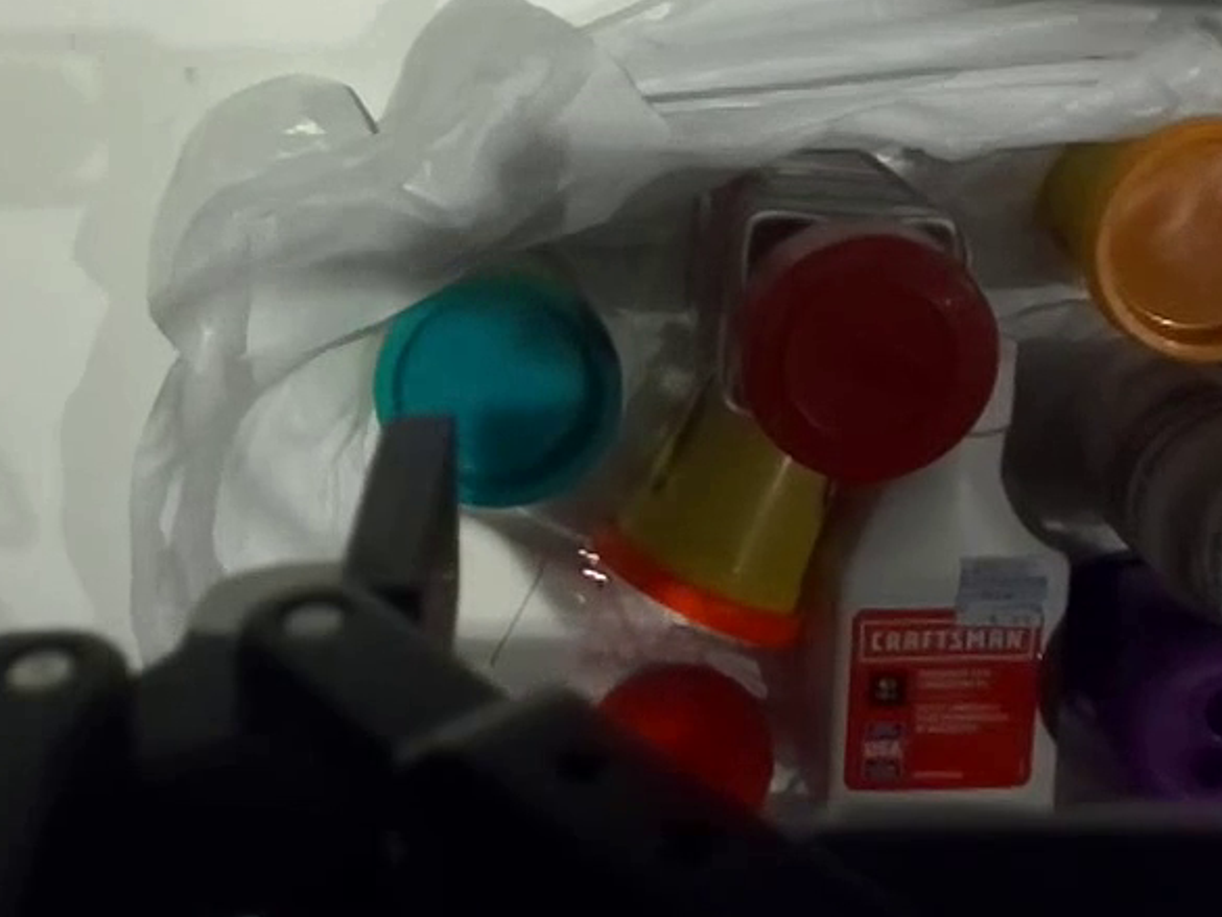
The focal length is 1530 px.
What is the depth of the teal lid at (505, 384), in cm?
31.8
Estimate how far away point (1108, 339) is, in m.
0.364
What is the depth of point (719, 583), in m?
0.332
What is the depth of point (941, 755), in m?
0.351
